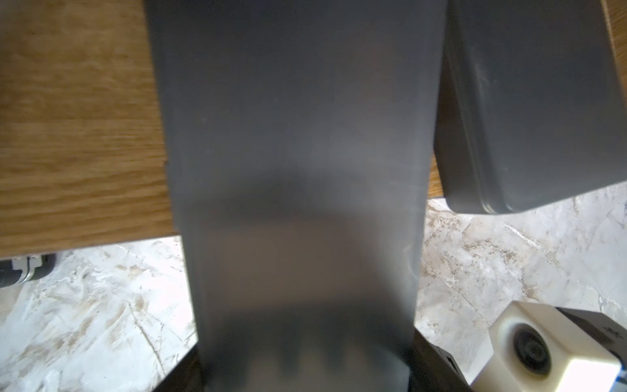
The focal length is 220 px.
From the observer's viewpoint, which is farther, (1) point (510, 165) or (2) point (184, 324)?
(2) point (184, 324)

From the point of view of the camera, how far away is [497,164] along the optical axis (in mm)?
73

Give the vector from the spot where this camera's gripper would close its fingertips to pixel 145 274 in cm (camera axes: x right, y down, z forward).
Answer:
(-16.9, 1.7, 13.1)

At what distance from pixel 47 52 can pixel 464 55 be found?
5.03 inches

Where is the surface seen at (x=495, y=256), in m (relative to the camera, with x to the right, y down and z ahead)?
(0.254, 0.067, 0.300)

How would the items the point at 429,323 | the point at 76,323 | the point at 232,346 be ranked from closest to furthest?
1. the point at 232,346
2. the point at 76,323
3. the point at 429,323

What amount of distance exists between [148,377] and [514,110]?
1.112 feet

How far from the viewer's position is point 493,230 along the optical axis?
0.984ft

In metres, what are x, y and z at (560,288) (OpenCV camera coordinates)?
(0.363, 0.115, 0.318)

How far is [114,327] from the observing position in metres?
0.220

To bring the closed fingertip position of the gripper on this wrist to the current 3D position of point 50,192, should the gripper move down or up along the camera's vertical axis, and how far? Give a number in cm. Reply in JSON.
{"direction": "up", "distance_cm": 5.4}

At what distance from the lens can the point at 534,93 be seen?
0.074 metres

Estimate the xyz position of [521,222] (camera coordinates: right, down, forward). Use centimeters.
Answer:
(29.7, 2.4, 30.8)

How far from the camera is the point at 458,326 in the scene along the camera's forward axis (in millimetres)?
287

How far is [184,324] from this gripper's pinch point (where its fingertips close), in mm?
201

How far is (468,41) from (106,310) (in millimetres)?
329

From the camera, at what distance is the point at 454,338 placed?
0.286 m

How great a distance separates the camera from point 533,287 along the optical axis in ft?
1.016

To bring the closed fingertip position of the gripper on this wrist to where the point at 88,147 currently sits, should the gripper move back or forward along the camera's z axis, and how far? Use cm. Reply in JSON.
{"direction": "back", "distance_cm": 2.7}

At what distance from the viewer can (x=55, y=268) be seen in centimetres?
21.3

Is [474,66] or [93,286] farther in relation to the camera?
[93,286]

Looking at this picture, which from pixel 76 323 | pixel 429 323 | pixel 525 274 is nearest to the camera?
pixel 76 323

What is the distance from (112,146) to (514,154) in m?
0.132

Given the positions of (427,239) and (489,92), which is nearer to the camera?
(489,92)

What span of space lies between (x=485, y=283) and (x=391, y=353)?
319mm

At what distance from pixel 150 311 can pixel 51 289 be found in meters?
0.091

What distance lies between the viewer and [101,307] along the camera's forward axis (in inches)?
8.61
